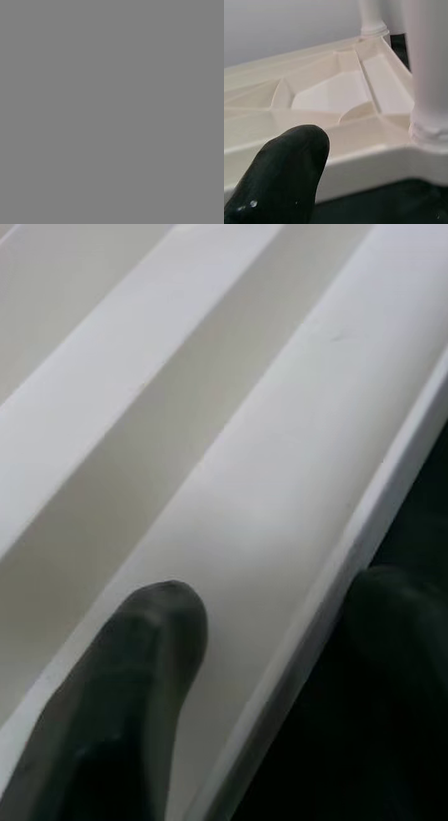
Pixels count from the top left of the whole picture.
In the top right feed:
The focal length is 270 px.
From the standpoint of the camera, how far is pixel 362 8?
46.6 centimetres

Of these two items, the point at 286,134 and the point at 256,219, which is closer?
the point at 256,219

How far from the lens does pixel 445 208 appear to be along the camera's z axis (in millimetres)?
166

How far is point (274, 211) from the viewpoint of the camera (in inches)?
2.70

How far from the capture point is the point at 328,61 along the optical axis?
1.363ft

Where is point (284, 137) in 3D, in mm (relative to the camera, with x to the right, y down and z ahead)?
(-15, 8, 87)

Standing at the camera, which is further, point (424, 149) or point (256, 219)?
point (424, 149)

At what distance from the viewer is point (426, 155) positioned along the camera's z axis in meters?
0.18

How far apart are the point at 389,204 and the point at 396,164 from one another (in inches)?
1.03

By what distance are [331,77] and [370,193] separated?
0.26m

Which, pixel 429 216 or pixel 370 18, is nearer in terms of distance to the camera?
pixel 429 216

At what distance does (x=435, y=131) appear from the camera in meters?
0.18

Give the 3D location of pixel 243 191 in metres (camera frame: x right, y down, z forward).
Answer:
(-0.021, 0.018, 0.068)

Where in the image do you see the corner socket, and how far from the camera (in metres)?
(447, 147), 0.178 metres

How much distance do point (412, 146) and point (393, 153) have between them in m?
0.01

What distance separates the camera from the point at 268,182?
69 mm

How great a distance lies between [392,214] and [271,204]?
121 millimetres

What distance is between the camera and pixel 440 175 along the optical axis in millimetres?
180
